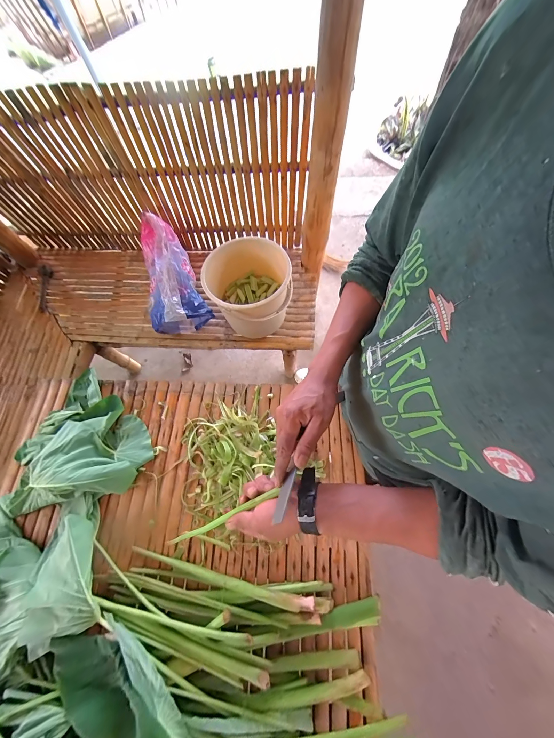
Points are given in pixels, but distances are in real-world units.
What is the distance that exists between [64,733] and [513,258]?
2.897 feet

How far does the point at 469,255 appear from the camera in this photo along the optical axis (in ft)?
0.674

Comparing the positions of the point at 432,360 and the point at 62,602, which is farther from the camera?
the point at 62,602

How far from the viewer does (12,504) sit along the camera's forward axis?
1.995ft

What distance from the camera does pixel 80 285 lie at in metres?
1.313

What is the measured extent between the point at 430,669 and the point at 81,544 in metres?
1.409

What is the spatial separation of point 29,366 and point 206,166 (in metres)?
1.136

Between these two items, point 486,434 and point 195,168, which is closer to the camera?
point 486,434

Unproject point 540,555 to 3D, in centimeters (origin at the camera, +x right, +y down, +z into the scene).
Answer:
(25.4, 18.0, 26.0)

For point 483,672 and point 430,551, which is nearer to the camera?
point 430,551

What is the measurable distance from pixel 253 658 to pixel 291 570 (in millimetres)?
147

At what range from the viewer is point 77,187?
1111mm

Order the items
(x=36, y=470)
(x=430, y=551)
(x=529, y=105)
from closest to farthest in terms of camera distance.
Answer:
(x=529, y=105)
(x=430, y=551)
(x=36, y=470)

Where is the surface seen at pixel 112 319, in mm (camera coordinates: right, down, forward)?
(-764, -230, 1250)

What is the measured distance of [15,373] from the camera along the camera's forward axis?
117.8cm

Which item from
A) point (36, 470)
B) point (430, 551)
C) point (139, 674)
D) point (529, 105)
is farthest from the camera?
point (36, 470)

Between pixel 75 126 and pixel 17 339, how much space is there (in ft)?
2.986

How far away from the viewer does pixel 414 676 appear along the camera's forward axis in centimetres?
106.6

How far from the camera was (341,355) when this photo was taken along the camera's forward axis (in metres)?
0.402

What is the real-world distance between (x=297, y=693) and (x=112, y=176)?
1620 mm

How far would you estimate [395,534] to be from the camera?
334 millimetres

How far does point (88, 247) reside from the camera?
1.375 metres

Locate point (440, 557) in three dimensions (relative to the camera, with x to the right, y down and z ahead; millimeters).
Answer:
(191, 220, 315)
